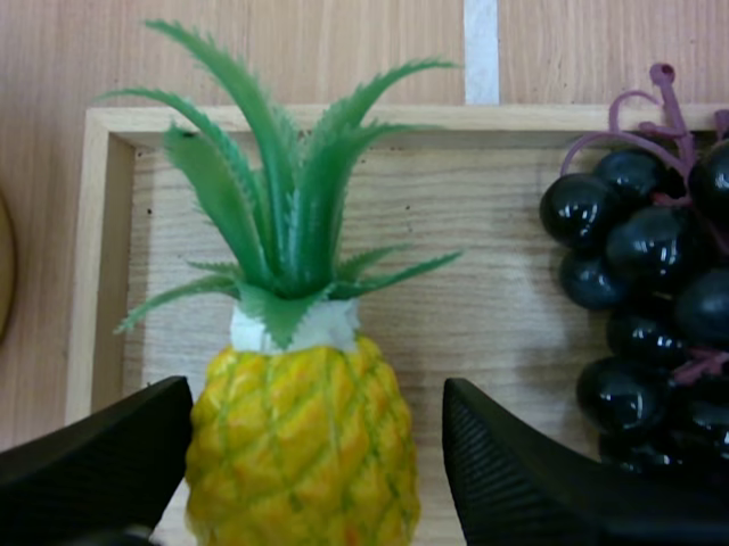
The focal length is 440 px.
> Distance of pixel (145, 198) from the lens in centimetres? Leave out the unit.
15.4
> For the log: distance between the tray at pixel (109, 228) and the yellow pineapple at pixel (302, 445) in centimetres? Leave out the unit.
10.2
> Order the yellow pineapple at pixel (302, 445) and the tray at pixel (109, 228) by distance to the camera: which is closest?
yellow pineapple
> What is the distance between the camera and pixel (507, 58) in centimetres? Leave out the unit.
15.8
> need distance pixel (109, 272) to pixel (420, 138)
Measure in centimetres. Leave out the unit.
11.0
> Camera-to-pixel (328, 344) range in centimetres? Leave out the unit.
9.8
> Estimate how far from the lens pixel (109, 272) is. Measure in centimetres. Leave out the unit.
14.3
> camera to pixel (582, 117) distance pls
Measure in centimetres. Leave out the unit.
13.1
